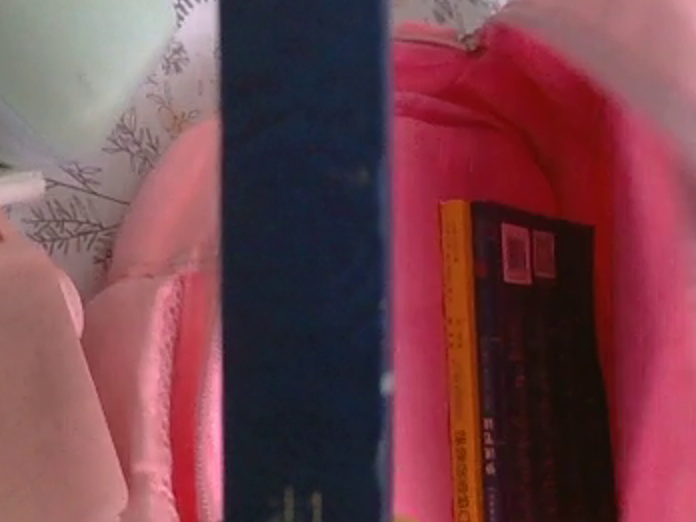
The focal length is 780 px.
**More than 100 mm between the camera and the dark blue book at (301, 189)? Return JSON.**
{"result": false}

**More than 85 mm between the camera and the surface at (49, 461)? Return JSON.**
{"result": true}

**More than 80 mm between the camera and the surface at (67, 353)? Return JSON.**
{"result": true}

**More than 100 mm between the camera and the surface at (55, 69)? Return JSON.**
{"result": true}

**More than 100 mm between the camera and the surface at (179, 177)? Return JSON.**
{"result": true}

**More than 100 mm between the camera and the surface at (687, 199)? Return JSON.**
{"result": true}

